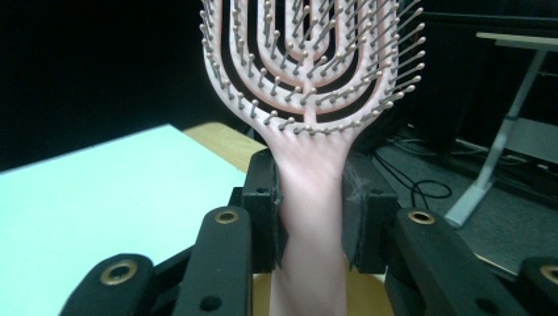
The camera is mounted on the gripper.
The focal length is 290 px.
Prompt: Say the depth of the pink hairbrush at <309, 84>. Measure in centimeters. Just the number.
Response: 8.4

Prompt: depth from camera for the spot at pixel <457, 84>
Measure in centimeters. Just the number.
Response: 141.0

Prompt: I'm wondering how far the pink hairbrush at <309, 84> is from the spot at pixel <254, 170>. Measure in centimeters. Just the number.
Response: 3.0

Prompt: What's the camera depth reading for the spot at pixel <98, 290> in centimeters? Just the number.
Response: 5.0

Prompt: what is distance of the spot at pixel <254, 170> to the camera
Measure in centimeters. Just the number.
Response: 8.6

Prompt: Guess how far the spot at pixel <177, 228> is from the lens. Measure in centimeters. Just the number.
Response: 29.2

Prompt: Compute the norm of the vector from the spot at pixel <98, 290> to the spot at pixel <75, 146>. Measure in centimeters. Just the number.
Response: 53.4

